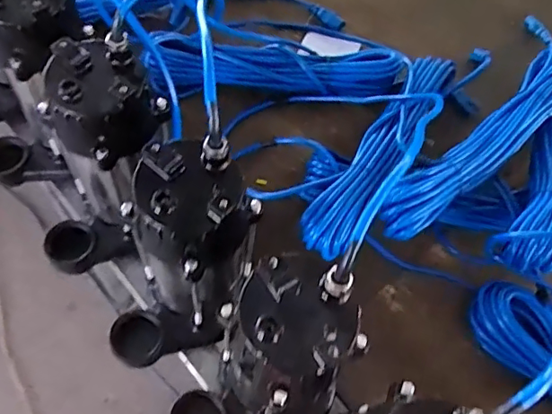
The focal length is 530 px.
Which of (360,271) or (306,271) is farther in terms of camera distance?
(360,271)

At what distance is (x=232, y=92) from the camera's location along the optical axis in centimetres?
76.2

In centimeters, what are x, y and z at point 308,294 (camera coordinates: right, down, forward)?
(2.3, 6.1, 37.6)

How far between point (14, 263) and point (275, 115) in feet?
3.440

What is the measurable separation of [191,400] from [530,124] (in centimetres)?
50.3

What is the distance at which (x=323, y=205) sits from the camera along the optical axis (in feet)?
1.884

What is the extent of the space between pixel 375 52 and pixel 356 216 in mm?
264

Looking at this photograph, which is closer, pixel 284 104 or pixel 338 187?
pixel 338 187

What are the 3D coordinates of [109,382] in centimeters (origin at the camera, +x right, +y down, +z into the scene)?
(-43.0, 45.3, 138.4)

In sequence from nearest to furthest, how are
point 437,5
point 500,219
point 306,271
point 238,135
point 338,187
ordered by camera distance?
point 306,271 → point 338,187 → point 500,219 → point 238,135 → point 437,5

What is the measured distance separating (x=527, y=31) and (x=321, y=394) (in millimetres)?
654

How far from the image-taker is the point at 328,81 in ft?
2.382

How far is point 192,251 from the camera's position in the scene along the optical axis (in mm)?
414

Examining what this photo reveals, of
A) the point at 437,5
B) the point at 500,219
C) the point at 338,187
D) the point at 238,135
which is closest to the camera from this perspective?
the point at 338,187

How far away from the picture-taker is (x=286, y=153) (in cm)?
70.2

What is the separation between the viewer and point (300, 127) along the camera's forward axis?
0.751m

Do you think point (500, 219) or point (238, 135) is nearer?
point (500, 219)

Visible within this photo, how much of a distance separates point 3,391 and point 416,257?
114.8 cm

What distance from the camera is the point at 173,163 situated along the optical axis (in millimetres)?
410

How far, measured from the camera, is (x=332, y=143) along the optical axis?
2.517 feet

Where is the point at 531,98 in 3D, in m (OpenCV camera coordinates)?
(0.311, -0.132, 0.648)

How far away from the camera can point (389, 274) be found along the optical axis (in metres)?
0.641

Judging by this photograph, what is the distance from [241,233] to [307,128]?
0.341 metres
